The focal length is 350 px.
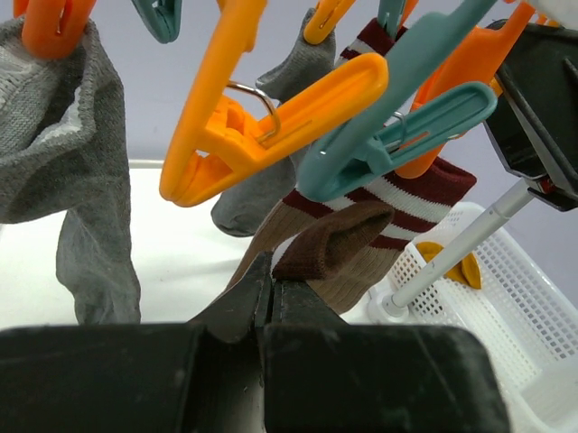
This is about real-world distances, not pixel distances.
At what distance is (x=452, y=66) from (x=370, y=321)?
1.499 feet

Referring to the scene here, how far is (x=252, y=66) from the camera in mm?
530

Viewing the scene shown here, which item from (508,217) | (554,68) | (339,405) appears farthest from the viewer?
(508,217)

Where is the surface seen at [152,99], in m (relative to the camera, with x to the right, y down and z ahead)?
(-0.204, -0.179, 0.515)

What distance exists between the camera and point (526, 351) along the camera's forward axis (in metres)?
0.611

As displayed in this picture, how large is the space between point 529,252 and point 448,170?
0.701 m

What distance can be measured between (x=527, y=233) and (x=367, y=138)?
2.501ft

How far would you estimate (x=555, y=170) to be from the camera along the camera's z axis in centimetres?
15.0

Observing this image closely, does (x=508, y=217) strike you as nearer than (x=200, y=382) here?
No

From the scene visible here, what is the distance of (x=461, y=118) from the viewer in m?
0.116

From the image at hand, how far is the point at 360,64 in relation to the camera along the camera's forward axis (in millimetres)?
82

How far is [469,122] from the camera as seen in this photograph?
11.6 cm

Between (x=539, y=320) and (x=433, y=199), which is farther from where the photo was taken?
(x=539, y=320)

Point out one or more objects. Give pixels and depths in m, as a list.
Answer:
- striped sock (369, 240): 0.149 m
- teal clip (398, 135): 0.120 m

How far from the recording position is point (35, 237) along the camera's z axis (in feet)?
1.403

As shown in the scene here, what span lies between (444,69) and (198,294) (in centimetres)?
40.4

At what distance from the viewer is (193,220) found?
21.08 inches

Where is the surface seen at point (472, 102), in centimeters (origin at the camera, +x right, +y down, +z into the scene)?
(5.9, -3.9, 11.4)
